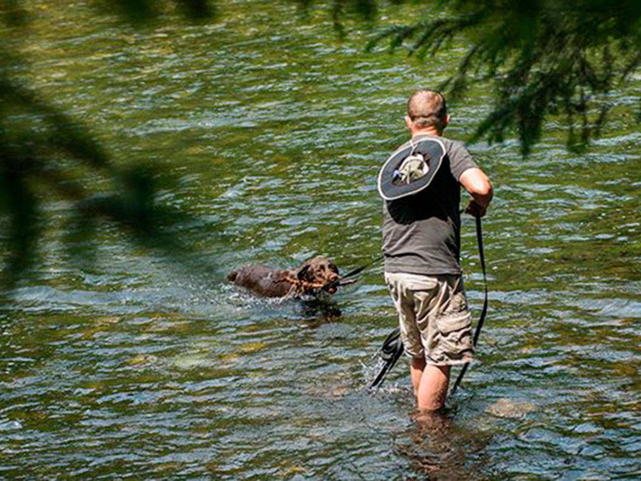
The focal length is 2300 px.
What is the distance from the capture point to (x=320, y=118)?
31.7 metres

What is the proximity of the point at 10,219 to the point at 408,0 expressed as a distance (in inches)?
108

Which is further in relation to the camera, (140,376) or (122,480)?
(140,376)

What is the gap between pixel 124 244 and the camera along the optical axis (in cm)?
473

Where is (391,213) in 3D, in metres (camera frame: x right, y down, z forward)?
(0.42, -0.16, 13.67)

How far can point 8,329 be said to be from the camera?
2008 cm

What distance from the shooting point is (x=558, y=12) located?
7.07 metres

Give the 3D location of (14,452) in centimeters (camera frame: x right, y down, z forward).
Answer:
(-198, 137, 1483)

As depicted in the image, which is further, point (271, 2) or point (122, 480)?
point (122, 480)

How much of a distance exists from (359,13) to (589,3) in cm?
224

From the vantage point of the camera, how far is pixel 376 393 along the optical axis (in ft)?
50.4

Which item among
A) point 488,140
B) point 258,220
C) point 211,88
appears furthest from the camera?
point 211,88

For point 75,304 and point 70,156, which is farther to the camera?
point 75,304

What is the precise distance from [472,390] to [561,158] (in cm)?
1157

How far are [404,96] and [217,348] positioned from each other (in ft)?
48.5

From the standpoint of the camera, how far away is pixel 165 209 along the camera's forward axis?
13.7 feet

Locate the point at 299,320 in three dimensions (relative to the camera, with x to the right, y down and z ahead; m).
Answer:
(-0.17, 0.65, 18.77)

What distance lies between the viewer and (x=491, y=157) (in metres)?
27.0

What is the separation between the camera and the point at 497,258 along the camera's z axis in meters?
20.8

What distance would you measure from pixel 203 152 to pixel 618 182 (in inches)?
179

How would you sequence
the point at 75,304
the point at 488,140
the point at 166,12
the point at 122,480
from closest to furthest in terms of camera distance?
1. the point at 166,12
2. the point at 488,140
3. the point at 122,480
4. the point at 75,304

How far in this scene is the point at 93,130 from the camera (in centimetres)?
428

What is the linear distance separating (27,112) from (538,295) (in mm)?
14856
